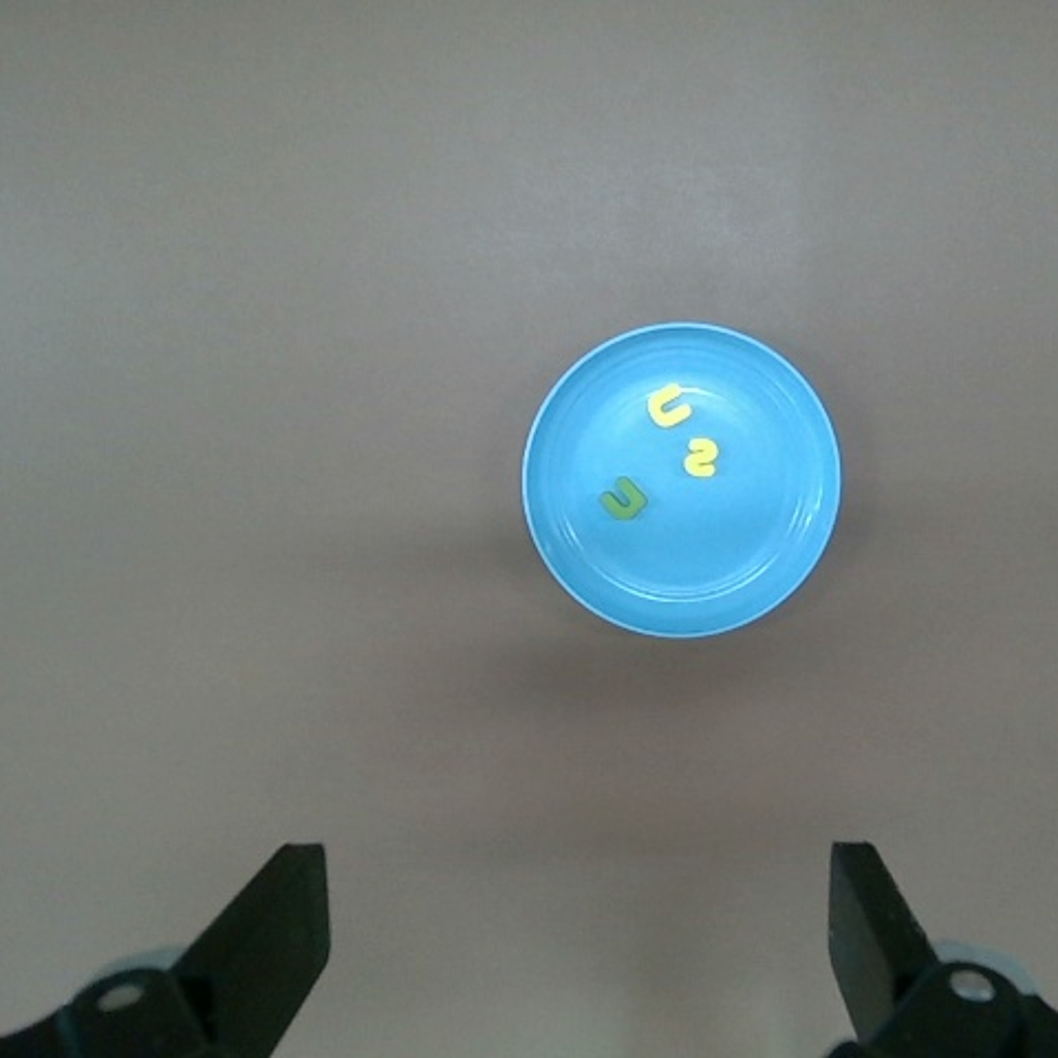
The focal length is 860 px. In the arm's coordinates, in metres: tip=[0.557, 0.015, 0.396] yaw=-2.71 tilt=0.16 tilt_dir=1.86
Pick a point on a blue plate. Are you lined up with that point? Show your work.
Blue plate: pixel (679, 483)
Going straight down, the gripper lands at: (632, 488)
Offset right in the picture ≈ 0.030 m
Offset up in the picture ≈ 0.001 m
Picture right, in the arm's axes = (cos(yaw), sin(yaw)) = (cos(-2.71), sin(-2.71)) = (-0.908, -0.418)
Picture up, in the arm's axes = (-sin(yaw), cos(yaw)) = (0.418, -0.908)
Move = offset right × picture right + offset up × picture up = 0.030 × (-0.908, -0.418) + 0.001 × (0.418, -0.908) = (-0.027, -0.013) m
Target = tip + move = (0.557, 0.015) + (-0.027, -0.013) = (0.530, 0.002) m
Length of the move = √((-0.027)² + (-0.013)²) = 0.030 m
Lined up (within 0.02 m)? 0.030 ≥ 0.02, so no
